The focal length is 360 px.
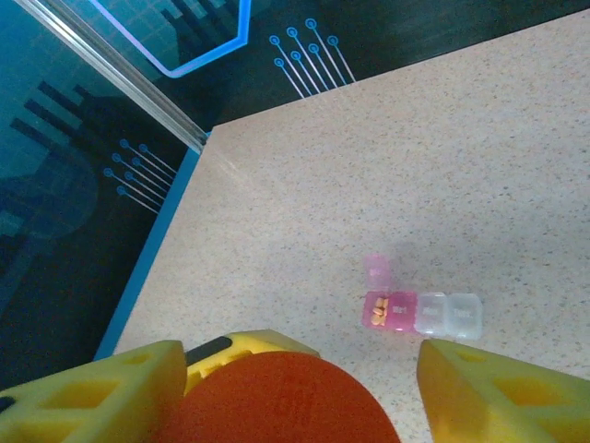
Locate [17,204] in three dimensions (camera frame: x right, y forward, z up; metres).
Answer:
(-0.465, 0.594, 0.035)

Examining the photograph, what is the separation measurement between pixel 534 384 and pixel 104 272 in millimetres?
766

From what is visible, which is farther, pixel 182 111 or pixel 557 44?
pixel 182 111

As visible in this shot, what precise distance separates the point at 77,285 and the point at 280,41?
0.568 m

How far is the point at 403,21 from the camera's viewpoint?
1.701 feet

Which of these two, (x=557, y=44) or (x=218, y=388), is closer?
(x=218, y=388)

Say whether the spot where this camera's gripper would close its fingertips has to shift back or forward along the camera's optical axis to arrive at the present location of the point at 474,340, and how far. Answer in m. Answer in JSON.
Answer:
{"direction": "forward", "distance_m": 0.241}

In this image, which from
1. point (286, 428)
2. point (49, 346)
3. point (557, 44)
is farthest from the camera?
point (49, 346)

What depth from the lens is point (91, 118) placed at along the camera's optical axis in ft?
2.303

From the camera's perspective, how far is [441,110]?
0.492 m

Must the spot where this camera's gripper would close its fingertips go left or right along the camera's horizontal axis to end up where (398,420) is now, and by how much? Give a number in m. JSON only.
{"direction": "right", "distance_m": 0.095}

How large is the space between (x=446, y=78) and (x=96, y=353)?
0.768 metres

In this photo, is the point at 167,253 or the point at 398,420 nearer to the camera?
the point at 398,420

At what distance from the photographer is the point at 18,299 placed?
589mm

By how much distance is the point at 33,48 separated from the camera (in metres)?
0.629

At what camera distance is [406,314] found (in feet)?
1.181

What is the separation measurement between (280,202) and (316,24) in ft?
0.928

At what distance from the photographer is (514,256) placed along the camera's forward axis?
0.350 meters

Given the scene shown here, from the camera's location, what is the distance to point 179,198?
79.2 centimetres

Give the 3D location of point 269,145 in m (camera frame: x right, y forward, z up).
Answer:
(-0.050, 0.680, 0.150)

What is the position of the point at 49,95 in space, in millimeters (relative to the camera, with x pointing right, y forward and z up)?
(-446, 645, 234)

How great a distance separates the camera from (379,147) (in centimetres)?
52.2

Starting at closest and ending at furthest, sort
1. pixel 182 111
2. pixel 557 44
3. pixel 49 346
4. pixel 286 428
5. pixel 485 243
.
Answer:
1. pixel 286 428
2. pixel 485 243
3. pixel 557 44
4. pixel 49 346
5. pixel 182 111

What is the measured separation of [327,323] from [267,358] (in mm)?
365

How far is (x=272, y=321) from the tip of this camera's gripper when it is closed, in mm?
394

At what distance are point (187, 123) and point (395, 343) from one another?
0.696 metres

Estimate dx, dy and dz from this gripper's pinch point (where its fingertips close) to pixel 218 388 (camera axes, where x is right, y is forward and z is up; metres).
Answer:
(-0.017, -0.021, 0.002)
